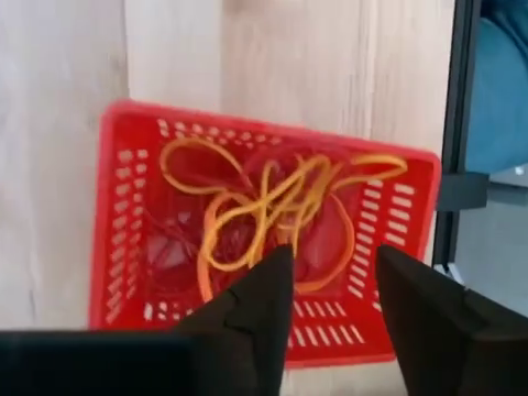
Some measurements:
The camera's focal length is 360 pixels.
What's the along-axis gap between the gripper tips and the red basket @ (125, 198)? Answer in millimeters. It's 47 millimeters.
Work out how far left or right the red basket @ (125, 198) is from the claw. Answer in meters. About 0.087 meters to the left, I think.
